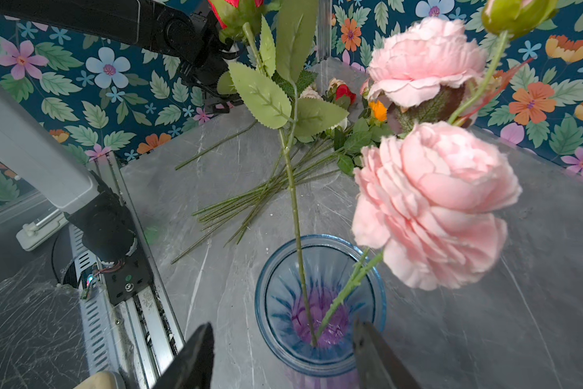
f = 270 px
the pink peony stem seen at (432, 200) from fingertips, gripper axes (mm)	right by 64, then up by 31, then forward by 35
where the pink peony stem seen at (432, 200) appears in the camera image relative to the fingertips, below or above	above
